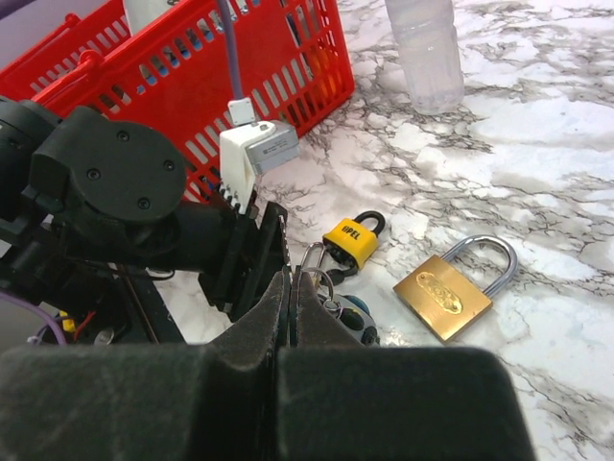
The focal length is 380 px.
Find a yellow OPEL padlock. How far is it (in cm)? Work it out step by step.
Position in the image: (350, 242)
Edges: (334, 259), (383, 218)
Size in the image = √((383 - 334)² + (259 - 218)²) = 64 px
Real size ≈ 6.7 cm
Distance = focal length · real size / size in the image = 380 · 6.7 / 64 = 39.8 cm
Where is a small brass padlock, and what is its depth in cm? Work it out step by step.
Position in the image: (442, 297)
Edges: (418, 316), (508, 244)
Size in the image = √((508 - 418)² + (316 - 244)²) = 115 px
Real size ≈ 10.1 cm
Distance = focal length · real size / size in the image = 380 · 10.1 / 115 = 33.4 cm
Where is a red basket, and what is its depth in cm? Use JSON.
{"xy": [163, 79], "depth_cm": 40.2}
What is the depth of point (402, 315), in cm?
33.4
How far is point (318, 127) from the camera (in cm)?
55.8
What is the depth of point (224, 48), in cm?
41.8
